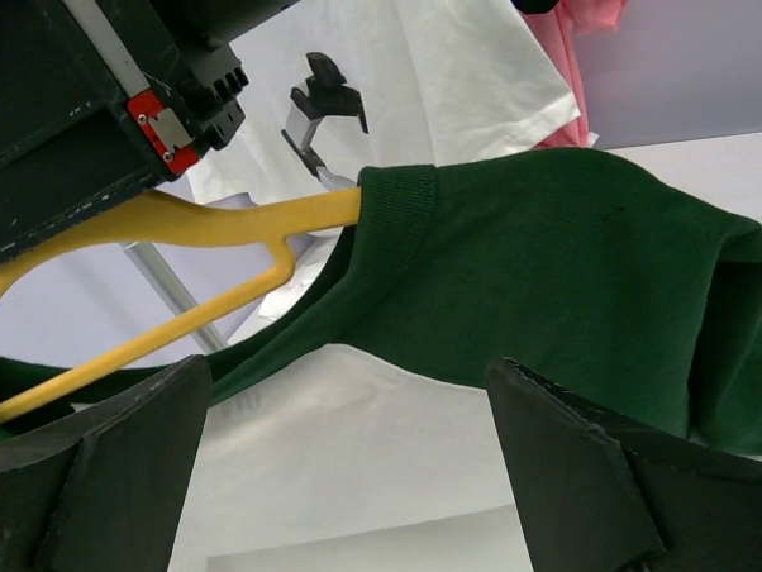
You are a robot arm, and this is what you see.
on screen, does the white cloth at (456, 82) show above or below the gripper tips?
Above.

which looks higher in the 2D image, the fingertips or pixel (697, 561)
The fingertips.

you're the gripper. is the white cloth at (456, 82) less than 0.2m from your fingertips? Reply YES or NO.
NO.

